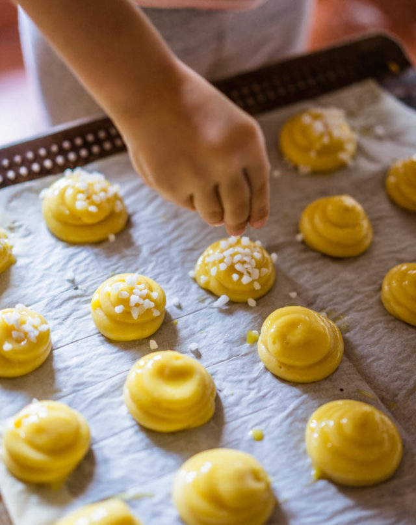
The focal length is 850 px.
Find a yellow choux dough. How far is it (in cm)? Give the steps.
Position in the image: (353, 443)
Edges: (307, 423), (399, 463)
Size in pixels = √((399 − 307)² + (463 − 423)²) = 100 px
True size ≈ 4.2 cm
Distance = focal length × true size ÷ size in pixels = 850 × 4.2 ÷ 100 = 35.7 cm
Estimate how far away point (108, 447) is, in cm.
35.9
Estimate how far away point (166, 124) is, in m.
0.317
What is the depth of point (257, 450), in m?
0.362
